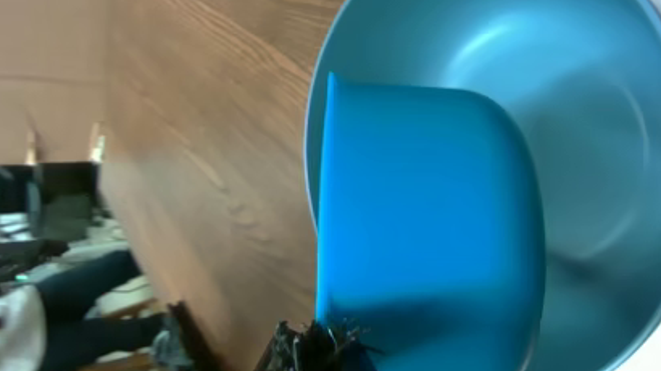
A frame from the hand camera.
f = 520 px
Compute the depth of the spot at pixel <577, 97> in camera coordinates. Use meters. 0.21 meters.
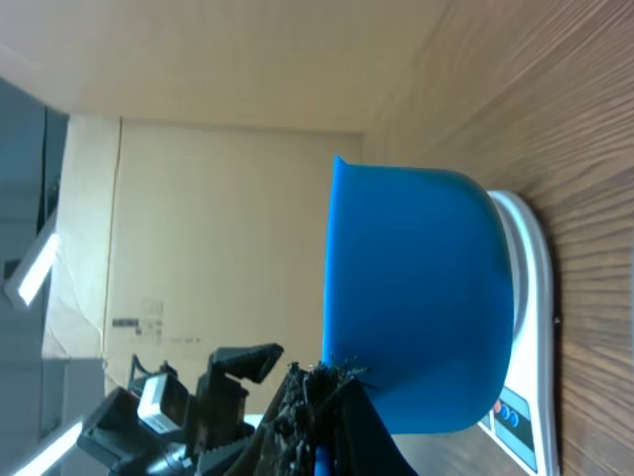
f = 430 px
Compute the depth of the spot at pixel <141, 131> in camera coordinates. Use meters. 1.08 meters.
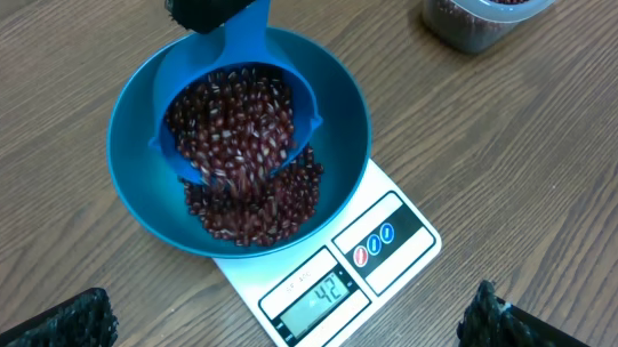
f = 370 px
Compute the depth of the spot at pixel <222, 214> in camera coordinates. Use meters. 0.26 meters.
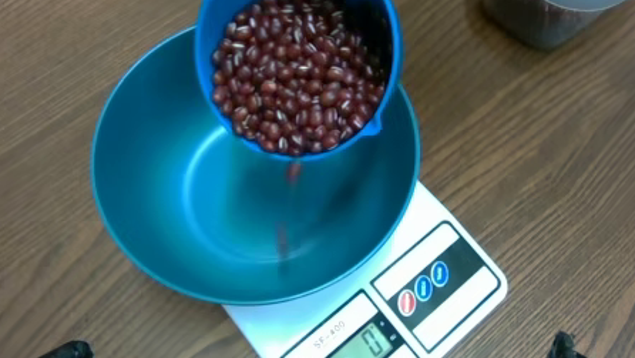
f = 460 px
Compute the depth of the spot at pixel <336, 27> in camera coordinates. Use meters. 0.19 meters.
